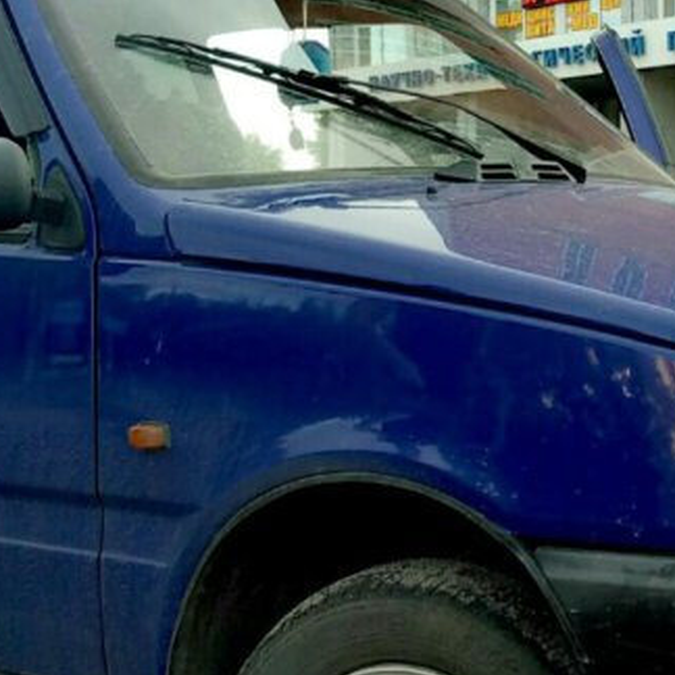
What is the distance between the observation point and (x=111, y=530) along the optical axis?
2.55 metres

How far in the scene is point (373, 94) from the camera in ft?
10.0

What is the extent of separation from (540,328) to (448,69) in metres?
1.51

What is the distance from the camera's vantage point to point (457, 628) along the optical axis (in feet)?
6.94

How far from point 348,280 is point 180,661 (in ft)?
2.17

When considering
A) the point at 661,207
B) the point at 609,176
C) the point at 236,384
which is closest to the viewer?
the point at 236,384

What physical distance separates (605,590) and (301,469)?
50cm

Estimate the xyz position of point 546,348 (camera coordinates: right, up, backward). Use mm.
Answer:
(272, -15, -2039)

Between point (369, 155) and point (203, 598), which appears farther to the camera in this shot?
point (369, 155)

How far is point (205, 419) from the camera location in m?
2.39

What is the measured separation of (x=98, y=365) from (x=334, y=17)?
114 centimetres

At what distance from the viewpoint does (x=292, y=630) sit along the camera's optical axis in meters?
2.30

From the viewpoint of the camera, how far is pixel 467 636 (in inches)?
82.9

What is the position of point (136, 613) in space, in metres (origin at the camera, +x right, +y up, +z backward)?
(-0.31, -0.43, -2.53)

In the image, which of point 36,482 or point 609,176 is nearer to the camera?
point 36,482

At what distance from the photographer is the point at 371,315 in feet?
7.25

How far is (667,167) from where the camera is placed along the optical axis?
12.7 feet

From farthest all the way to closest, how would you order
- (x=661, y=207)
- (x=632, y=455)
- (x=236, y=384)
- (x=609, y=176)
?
(x=609, y=176) > (x=661, y=207) > (x=236, y=384) > (x=632, y=455)

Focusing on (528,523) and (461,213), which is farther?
(461,213)

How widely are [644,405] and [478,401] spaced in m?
0.23

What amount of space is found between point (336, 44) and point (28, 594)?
4.11 ft

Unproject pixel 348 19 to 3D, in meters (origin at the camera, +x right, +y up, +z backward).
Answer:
(0.03, 0.68, -3.40)

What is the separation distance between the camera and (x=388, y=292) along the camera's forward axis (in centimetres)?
221
